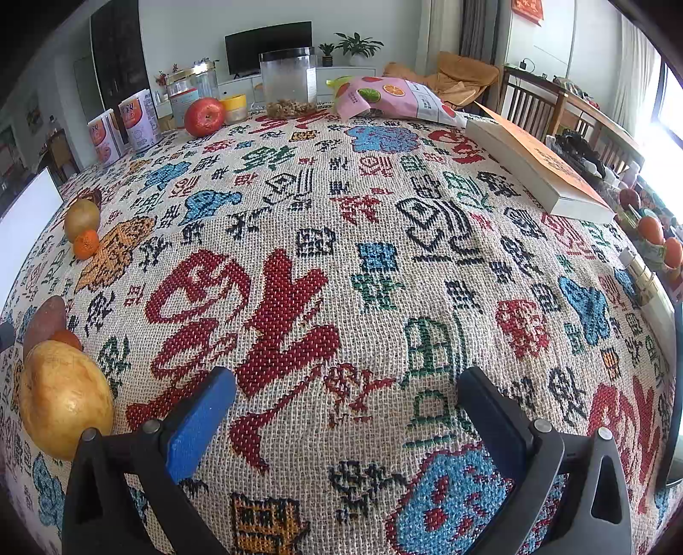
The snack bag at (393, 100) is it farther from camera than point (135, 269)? yes
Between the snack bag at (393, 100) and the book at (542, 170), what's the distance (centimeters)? 21.5
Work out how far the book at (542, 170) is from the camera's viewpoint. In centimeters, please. 18.9
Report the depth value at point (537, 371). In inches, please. 4.1
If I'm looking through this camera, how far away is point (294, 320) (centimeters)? 12.7
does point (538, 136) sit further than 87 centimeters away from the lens yes
